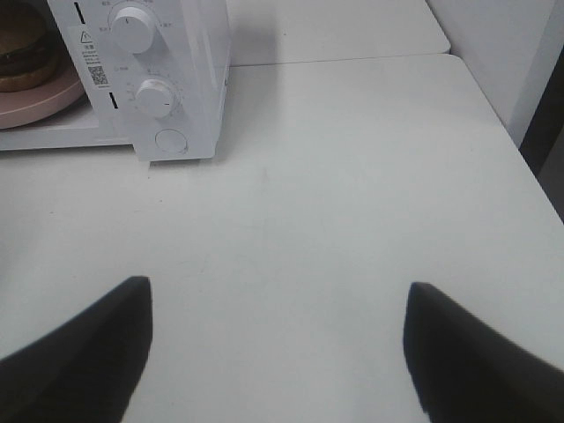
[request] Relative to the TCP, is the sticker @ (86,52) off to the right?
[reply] no
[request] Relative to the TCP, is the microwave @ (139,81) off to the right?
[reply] no
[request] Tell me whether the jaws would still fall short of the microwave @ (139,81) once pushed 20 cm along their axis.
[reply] yes
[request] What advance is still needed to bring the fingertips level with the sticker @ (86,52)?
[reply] ~345 mm
